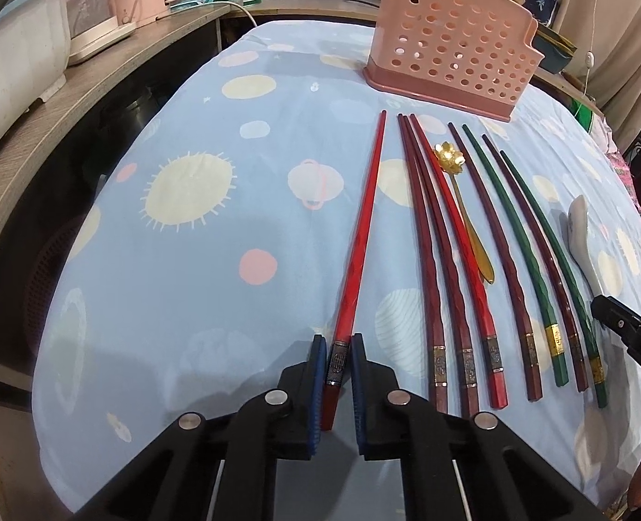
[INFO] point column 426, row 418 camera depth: 6.1 cm
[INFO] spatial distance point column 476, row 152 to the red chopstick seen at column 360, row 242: 15.6 cm
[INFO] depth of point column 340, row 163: 18.2 cm
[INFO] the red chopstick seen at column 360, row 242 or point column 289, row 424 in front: Point column 289, row 424
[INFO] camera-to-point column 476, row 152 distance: 21.1 cm
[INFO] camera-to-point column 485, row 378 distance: 11.8 cm
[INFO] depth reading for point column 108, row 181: 17.1 cm
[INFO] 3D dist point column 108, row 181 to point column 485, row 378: 28.4 cm
